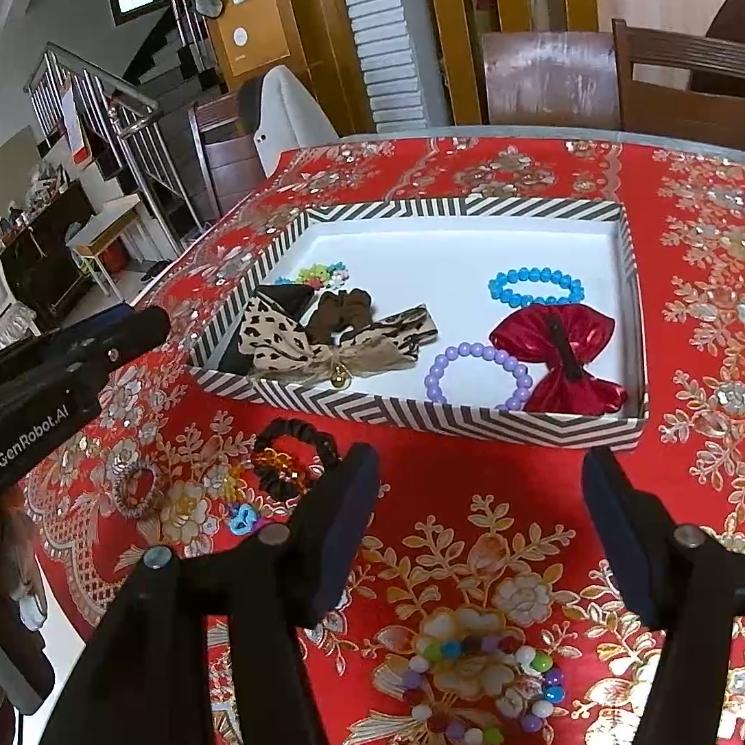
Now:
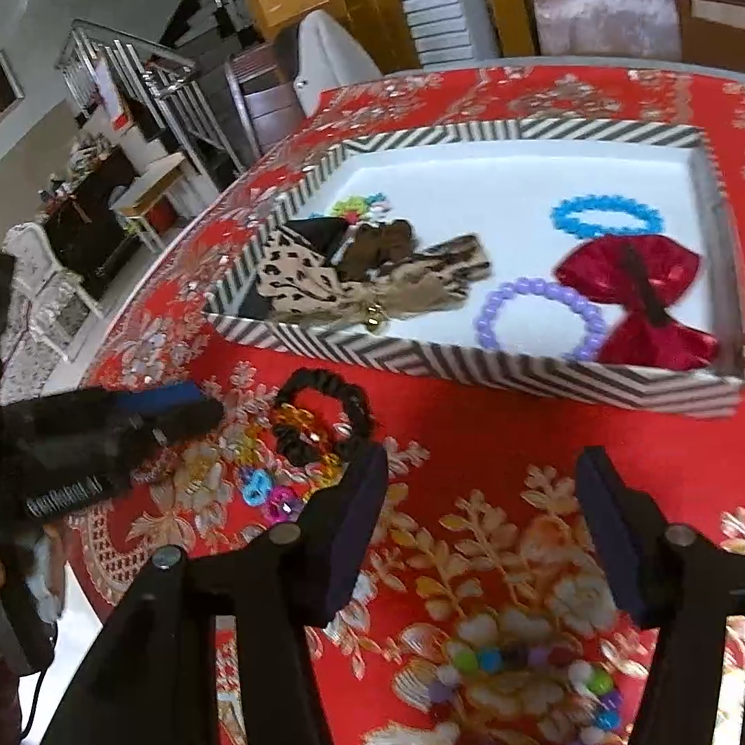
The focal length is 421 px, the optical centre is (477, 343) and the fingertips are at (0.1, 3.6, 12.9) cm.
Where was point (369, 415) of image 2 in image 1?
[338, 457]
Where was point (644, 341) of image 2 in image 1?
[563, 393]
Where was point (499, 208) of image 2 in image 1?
[444, 277]
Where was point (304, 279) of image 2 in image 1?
[280, 341]
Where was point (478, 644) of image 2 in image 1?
[441, 638]
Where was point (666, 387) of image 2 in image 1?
[580, 429]
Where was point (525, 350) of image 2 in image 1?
[466, 402]
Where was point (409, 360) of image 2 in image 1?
[371, 411]
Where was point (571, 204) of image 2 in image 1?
[506, 276]
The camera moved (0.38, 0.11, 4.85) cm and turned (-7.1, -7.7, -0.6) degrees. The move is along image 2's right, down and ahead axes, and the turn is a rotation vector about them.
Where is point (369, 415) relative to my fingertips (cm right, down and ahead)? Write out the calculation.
Same point in image 1: (338, 457)
Lens distortion: too large to triangulate
Estimated depth ≈ 21.4 cm
Right of the camera ≈ -5.7 cm
Down from the camera ≈ 3.8 cm
Offset = (right, down, depth) - fingertips = (-5.7, 3.8, 21.4) - (0.1, 3.6, 12.9) = (-5.8, 0.2, 8.5) cm
Would the fingertips close on that exact spot? no
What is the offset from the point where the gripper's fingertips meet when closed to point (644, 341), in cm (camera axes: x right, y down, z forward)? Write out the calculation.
Same point in image 1: (563, 393)
Lens distortion: too large to triangulate
Estimated depth ≈ 18.5 cm
Right of the camera ≈ 7.8 cm
Down from the camera ≈ -0.1 cm
Offset = (right, down, depth) - fingertips = (7.8, -0.1, 18.5) - (0.1, 3.6, 12.9) = (7.7, -3.7, 5.6) cm
Would the fingertips close on that exact spot? no
